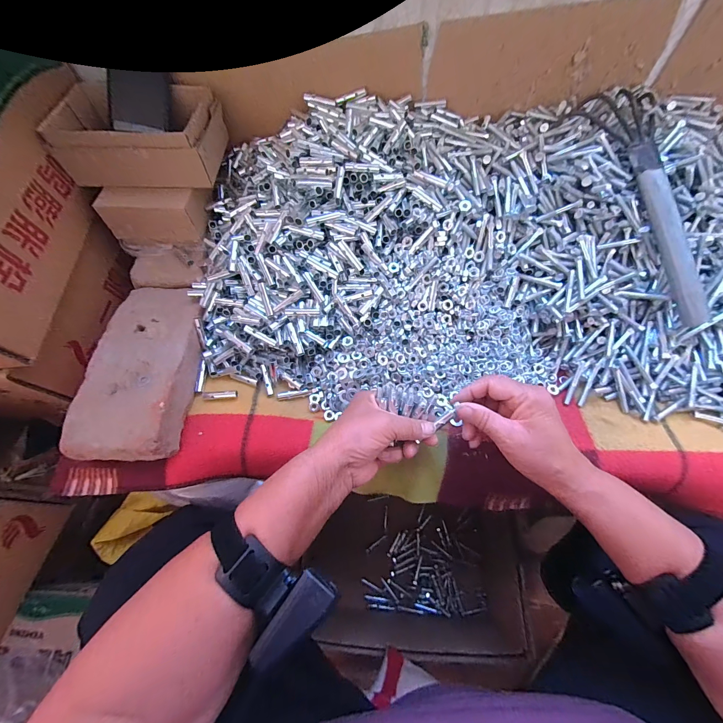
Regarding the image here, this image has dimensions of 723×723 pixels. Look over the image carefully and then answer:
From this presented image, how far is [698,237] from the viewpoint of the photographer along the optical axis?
375 millimetres

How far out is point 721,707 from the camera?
0.236m

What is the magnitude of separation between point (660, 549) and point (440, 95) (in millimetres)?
570

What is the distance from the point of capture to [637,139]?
1.209ft

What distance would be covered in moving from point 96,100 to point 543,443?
71.4 cm

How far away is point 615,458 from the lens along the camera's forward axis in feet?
1.143

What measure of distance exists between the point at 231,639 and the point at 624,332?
1.698 feet

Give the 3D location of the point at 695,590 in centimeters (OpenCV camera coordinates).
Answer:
(25.0, 17.1, 23.2)

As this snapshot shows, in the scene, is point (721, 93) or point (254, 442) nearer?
point (254, 442)

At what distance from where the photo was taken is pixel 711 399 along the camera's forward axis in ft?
1.227

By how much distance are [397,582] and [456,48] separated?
92.3 centimetres

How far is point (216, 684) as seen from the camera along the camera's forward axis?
22.0cm

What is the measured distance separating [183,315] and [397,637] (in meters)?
0.724

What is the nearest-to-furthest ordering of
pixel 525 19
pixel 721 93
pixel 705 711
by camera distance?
pixel 705 711, pixel 525 19, pixel 721 93

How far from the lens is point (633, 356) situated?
38.2cm

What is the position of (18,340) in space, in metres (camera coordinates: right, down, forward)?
(-0.366, -0.023, 0.331)

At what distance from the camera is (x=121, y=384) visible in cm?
36.6

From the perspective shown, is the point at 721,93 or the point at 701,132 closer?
the point at 701,132

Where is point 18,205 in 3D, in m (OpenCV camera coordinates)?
(-0.379, -0.172, 0.342)

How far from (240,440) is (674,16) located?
2.374ft

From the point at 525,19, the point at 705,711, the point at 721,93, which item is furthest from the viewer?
the point at 721,93

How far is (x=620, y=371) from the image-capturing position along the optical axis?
379 millimetres

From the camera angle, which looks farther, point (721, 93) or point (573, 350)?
point (721, 93)
